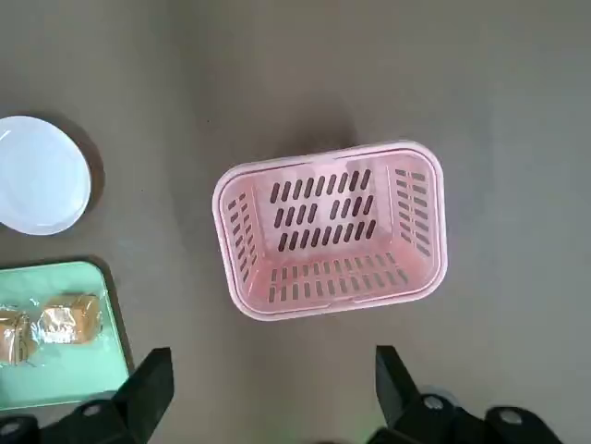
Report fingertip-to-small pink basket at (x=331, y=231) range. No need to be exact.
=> 44 cm
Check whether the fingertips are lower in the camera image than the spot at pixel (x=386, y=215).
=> yes
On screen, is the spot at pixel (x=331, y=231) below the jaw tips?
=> no
